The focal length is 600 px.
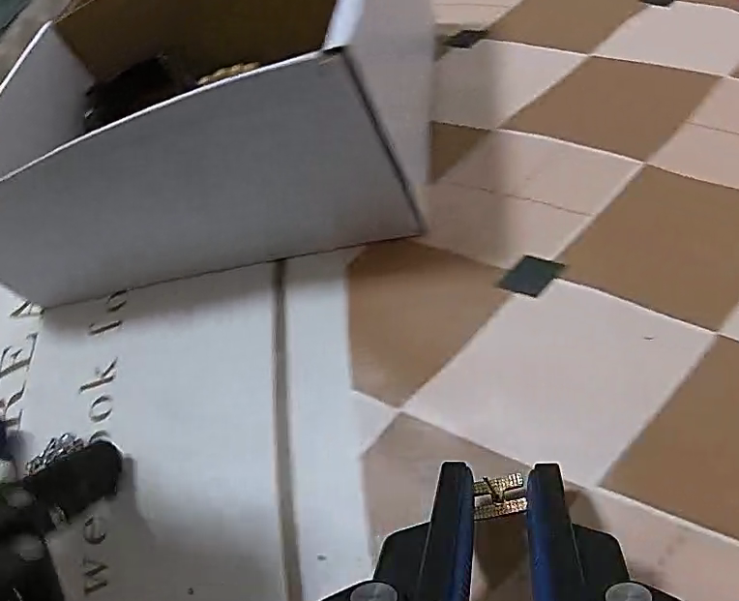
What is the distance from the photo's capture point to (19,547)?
0.108m

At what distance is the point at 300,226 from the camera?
0.594 feet

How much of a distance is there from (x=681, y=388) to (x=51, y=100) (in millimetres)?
283

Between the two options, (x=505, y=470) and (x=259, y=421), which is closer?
(x=505, y=470)

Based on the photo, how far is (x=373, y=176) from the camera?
6.29 inches

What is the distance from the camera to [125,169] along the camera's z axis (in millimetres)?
159

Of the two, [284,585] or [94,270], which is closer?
[284,585]

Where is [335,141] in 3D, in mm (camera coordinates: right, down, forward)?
(-10, -40, 149)

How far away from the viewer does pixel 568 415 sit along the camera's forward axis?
136 millimetres

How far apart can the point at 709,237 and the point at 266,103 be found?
12.3 cm

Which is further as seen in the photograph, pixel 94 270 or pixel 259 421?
pixel 94 270

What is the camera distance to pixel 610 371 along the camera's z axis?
138 mm

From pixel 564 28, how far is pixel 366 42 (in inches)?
4.59

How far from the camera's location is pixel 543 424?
13.8cm

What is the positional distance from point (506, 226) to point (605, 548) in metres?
0.106

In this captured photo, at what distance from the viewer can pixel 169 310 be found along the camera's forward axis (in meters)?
0.206

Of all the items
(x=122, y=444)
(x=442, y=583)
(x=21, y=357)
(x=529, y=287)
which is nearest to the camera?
(x=442, y=583)

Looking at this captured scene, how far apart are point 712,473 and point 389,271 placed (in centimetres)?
10.6

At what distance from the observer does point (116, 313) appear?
0.217m

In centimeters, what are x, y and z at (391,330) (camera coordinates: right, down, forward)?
(0.6, 0.8, 16.7)

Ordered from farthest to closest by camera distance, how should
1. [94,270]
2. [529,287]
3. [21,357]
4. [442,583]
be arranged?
[21,357] > [94,270] > [529,287] > [442,583]

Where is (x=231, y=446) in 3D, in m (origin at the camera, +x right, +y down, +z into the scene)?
(-0.041, 0.041, 0.167)

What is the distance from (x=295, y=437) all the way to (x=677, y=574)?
0.342ft
